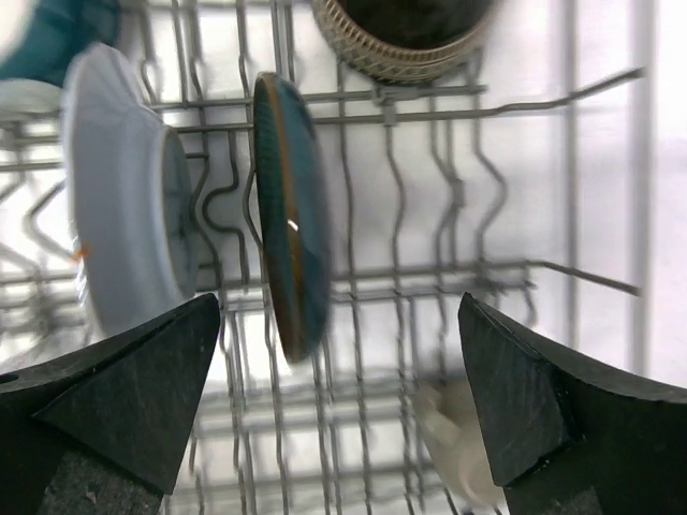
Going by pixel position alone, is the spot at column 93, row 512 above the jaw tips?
no

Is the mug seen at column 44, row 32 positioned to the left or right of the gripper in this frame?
left

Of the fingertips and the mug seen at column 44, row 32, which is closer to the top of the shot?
the mug seen at column 44, row 32

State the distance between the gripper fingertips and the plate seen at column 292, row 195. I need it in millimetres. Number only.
42

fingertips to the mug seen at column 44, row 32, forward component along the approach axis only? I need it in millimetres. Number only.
131

